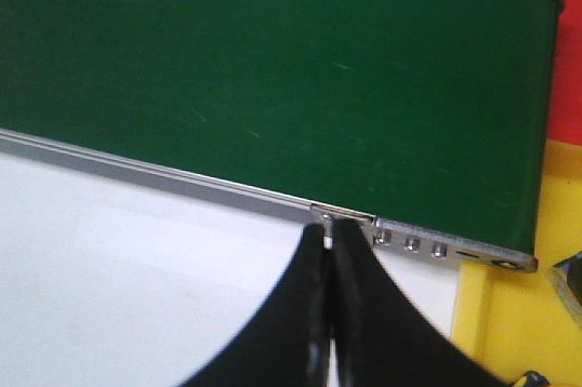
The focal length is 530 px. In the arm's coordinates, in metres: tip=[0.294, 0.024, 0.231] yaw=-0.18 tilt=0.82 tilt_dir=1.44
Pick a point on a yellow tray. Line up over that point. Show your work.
Yellow tray: pixel (514, 325)
Where the gripper would land: (354, 327)
Offset right in the image ≈ 0.089 m
Offset up in the image ≈ 0.006 m
Image right, in the arm's axes = (cos(yaw), sin(yaw)) = (cos(-0.18), sin(-0.18)) = (0.984, -0.179)
Image up, in the arm's axes = (-sin(yaw), cos(yaw)) = (0.179, 0.984)
Move = offset right · image right + offset up · image up = 0.089 · (0.984, -0.179) + 0.006 · (0.179, 0.984) = (0.089, -0.010) m
Goal = tip + move = (0.294, 0.024) + (0.089, -0.010) = (0.383, 0.014) m
Length of the move = √(0.089² + (-0.010)²) = 0.090 m
Already lined up (within 0.02 m)? 0.090 ≥ 0.02, so no
